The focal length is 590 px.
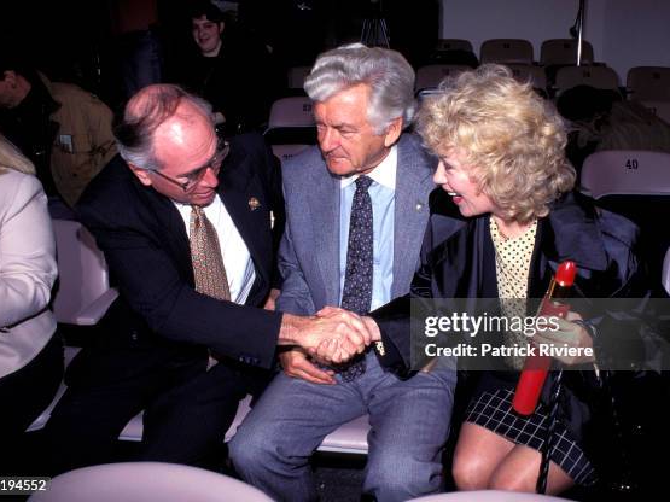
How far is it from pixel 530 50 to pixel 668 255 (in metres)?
7.12

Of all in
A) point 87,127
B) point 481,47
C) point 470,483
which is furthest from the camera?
point 481,47

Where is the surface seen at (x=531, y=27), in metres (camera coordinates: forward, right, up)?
(9.07, 3.05, 3.47)

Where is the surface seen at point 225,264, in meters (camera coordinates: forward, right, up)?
(2.08, -0.39, -0.05)

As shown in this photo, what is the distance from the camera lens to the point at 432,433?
5.75 feet

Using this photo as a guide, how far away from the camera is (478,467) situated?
1.74m

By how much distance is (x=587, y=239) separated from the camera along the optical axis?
65.3 inches

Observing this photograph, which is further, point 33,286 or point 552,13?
point 552,13

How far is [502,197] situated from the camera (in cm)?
167

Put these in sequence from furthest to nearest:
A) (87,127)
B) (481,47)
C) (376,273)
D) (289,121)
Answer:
(481,47) → (289,121) → (87,127) → (376,273)

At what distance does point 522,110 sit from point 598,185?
79.6 inches

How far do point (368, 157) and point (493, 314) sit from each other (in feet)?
2.16

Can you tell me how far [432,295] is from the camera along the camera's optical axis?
1917mm

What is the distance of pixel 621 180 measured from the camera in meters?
3.35

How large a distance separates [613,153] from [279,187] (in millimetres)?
2188

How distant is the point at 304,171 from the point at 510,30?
8175 millimetres

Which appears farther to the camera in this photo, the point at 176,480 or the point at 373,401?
the point at 373,401

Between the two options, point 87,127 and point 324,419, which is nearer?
point 324,419

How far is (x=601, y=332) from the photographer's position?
160 centimetres

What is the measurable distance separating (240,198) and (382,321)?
25.6 inches

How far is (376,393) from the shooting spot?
1.92 metres

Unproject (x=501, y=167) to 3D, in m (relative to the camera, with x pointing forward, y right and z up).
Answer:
(1.65, 0.47, 0.24)

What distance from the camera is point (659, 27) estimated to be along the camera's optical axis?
871 cm
